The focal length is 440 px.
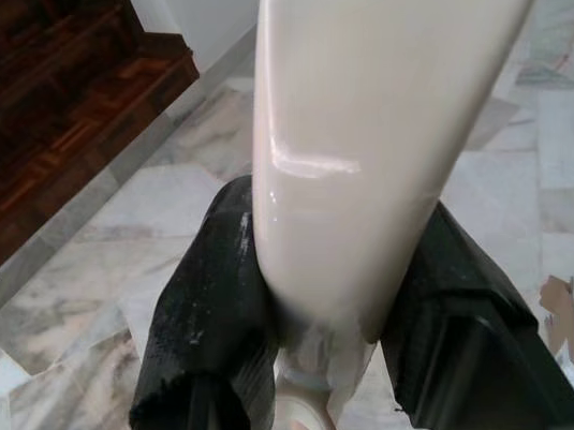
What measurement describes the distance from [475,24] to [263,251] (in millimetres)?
52

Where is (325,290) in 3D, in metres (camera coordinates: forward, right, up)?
(0.064, 0.006, -0.011)

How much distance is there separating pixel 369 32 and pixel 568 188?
103.1 centimetres

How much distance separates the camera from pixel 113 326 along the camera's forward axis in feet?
3.303

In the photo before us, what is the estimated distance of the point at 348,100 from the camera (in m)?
0.084

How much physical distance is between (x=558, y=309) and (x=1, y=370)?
45.89 inches

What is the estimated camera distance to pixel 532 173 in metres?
0.977

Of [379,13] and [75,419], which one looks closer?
[379,13]

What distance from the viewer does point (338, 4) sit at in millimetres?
76

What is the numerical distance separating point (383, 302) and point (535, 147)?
1.113 meters

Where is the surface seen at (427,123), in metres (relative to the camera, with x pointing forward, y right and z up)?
(0.084, 0.027, 0.017)

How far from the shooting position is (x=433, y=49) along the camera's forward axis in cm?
7.6

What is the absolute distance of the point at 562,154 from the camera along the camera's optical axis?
0.988m

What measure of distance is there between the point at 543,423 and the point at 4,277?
4.353 ft

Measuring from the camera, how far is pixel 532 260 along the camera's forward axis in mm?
863

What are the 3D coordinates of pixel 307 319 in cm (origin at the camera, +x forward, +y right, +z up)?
(6.7, 0.3, -1.6)

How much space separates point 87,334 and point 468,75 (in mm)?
1108

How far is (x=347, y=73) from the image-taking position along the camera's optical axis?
82 mm

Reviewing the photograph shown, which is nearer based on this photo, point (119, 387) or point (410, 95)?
point (410, 95)

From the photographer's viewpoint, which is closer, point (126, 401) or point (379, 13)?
point (379, 13)

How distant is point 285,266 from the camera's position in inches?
2.52
